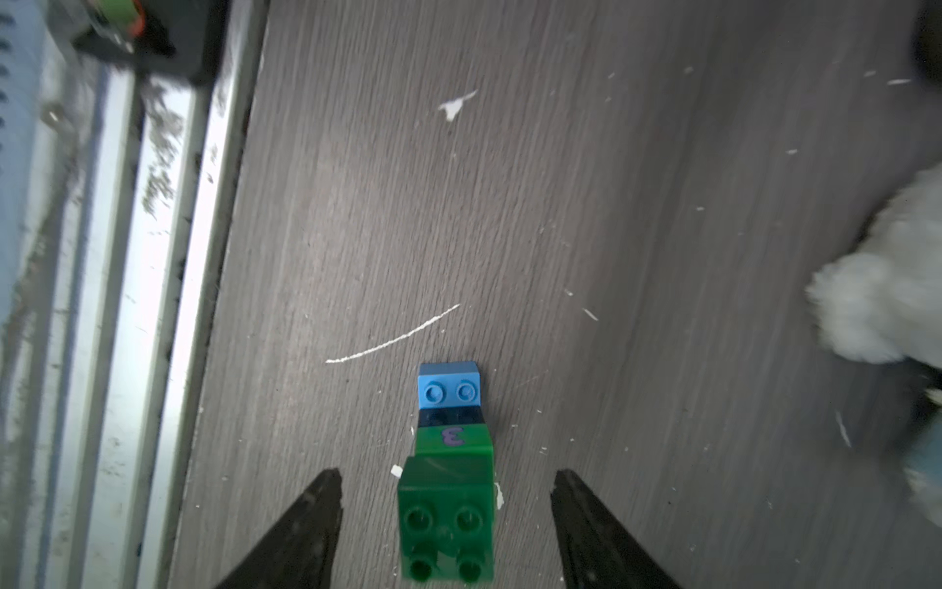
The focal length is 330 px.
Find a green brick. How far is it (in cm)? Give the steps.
Location: (449, 520)
Edges: (399, 518), (492, 518)
Size in the image = 492 - 399 = 93 px
True size ≈ 3.1 cm
Distance = focal length · true size / size in the image = 330 · 3.1 / 93 = 11.0 cm
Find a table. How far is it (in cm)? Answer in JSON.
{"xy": [611, 204], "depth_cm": 18.0}
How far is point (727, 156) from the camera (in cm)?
17.9
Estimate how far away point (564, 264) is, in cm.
18.2
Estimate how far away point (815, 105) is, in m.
0.18
